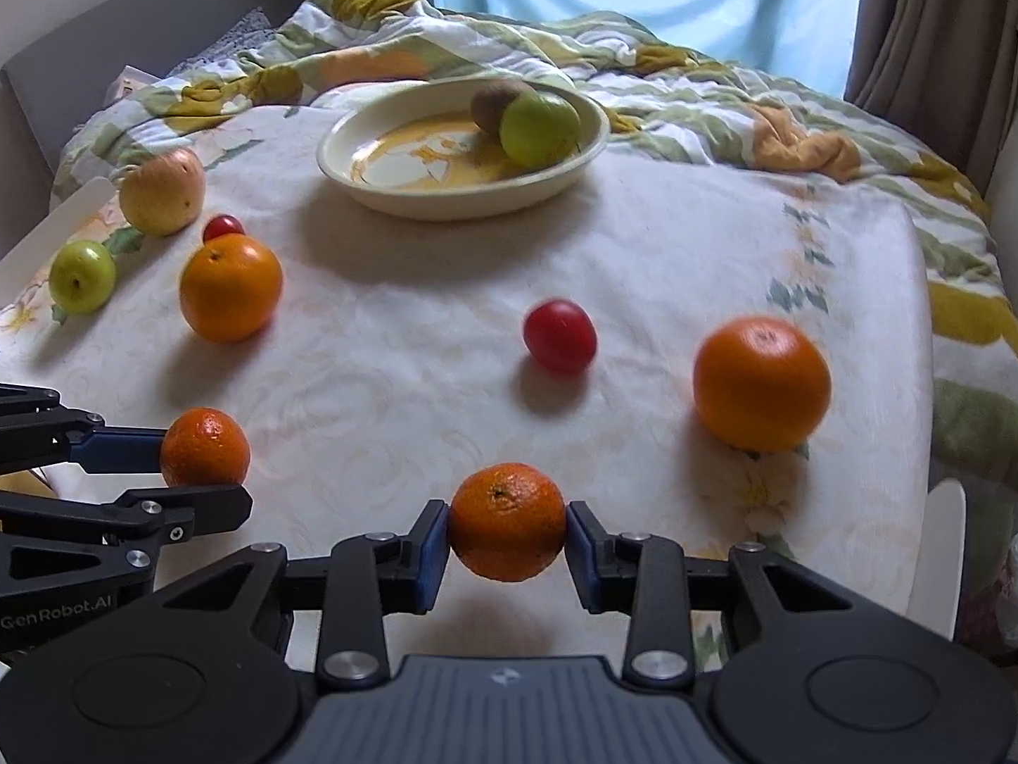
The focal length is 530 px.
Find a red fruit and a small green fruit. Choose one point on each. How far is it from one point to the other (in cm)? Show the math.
Red fruit: at (560, 335), depth ≈ 21.5 cm
Small green fruit: at (540, 125), depth ≈ 28.8 cm
Gap in the image plane ≈ 13.6 cm
Depth gap = 28.8 − 21.5 = 7.3 cm
Distance = √(gap in the image plane² + depth gap²) = √(13.6² + 7.3²) = 15.4 cm
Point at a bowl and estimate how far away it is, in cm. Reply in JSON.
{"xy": [411, 154], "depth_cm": 34.8}
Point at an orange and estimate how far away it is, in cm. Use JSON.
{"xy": [760, 379], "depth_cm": 17.3}
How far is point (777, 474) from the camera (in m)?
0.188
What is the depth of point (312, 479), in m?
0.200
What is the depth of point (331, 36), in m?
0.976
